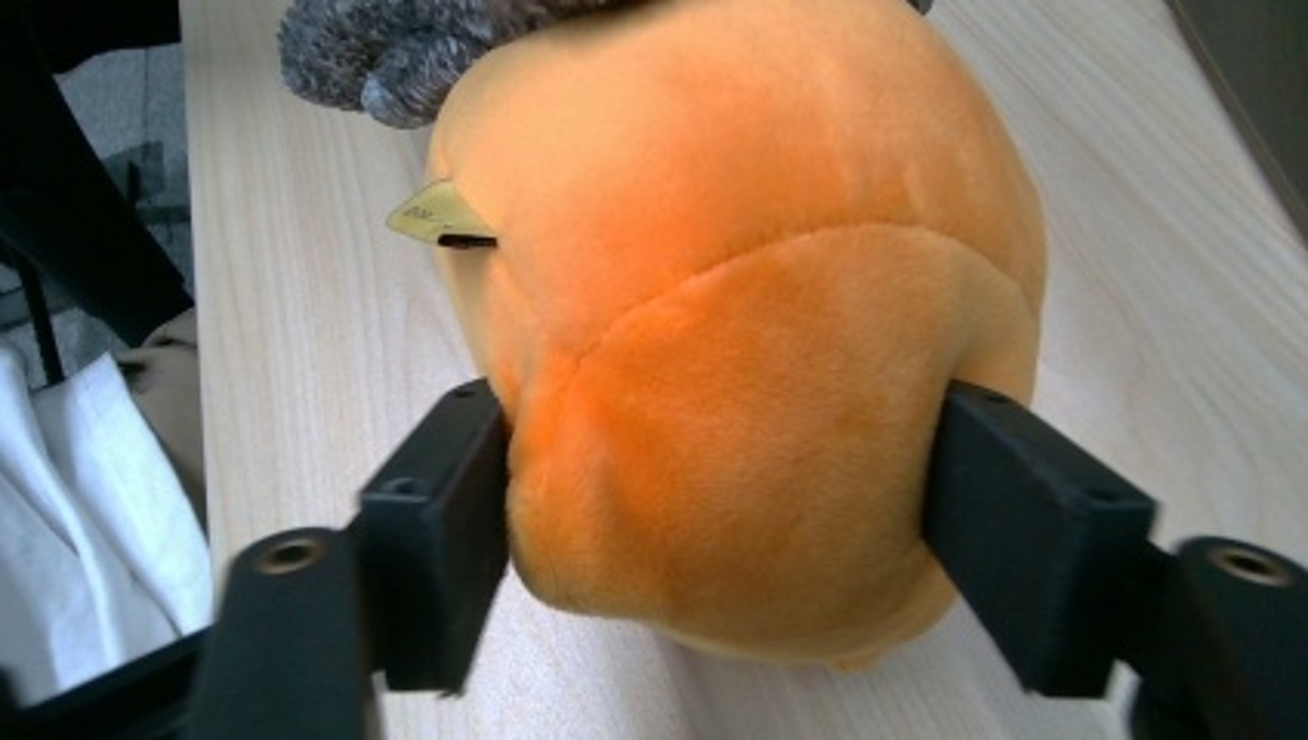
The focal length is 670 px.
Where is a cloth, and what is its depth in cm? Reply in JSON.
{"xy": [106, 578], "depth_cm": 24.2}
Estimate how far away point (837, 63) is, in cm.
7.9
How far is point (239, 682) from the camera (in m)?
0.050
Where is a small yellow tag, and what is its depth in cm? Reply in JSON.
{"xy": [433, 217], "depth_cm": 9.1}
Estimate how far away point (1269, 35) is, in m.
0.217
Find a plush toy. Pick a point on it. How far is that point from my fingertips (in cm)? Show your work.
Where the fingertips would meet: at (707, 409), depth ~ 11.2 cm
Plush toy: at (729, 164), depth ~ 7.7 cm
Ahead = object depth - fingertip depth = 7.7 - 11.2 = -3.5 cm
Right of the fingertips ~ 0.0 cm
Down from the fingertips ~ -3.0 cm
Distance = sqrt(ahead**2 + right**2 + down**2) = sqrt((-3.5)**2 + 0.0**2 + (-3.0)**2) = 4.6 cm
